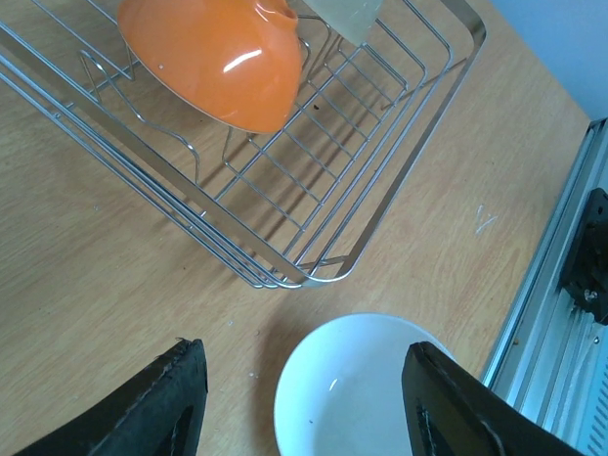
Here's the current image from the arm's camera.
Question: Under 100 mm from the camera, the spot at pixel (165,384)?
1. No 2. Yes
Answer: 2

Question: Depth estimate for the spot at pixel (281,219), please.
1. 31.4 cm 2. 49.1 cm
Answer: 1

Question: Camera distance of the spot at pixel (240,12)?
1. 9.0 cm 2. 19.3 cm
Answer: 2

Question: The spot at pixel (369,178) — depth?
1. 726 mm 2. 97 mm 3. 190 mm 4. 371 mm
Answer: 4

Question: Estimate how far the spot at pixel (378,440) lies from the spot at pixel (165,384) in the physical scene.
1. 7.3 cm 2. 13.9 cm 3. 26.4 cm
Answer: 3

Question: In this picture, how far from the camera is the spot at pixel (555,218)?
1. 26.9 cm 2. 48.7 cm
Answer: 2

